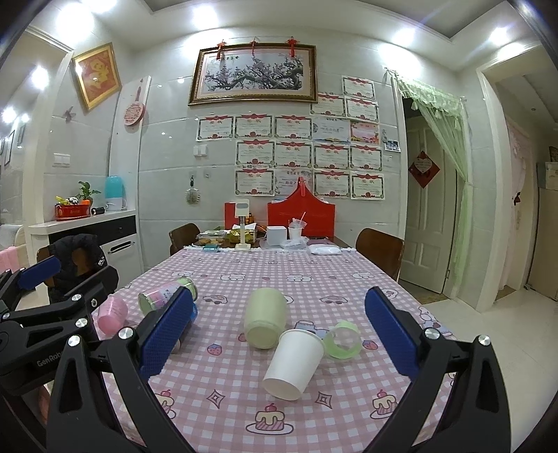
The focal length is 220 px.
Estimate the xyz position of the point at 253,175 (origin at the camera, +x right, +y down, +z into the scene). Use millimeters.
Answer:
(-170, -363, 1469)

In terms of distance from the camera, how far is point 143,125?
1.389 m

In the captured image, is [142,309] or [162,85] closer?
[142,309]

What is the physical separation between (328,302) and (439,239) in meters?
2.128

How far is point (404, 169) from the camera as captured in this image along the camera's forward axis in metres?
1.468

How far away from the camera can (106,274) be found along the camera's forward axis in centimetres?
11.2

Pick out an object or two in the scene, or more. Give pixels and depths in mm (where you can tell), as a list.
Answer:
- pale green cup (265,319): 326 mm
- white paper cup (295,362): 235 mm
- clear green-rimmed cup (342,340)
- pink checked tablecloth (244,401): 215 mm
- doorway (432,209): 1927 mm
- pink cup (112,314): 292 mm

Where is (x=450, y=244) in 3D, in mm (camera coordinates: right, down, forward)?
(1826, 178, 1739)

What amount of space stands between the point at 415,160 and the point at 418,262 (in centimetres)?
119.6

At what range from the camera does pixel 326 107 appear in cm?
139.7

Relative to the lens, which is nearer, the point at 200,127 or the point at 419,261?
the point at 200,127

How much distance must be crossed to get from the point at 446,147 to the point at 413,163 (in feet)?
2.296

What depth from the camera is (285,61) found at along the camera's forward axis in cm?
132.0

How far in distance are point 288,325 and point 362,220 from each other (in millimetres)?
1293

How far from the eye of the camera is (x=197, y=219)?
4.944 ft

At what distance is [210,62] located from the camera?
4.293ft

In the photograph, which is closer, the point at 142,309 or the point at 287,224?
the point at 142,309

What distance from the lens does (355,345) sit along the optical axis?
0.290 metres
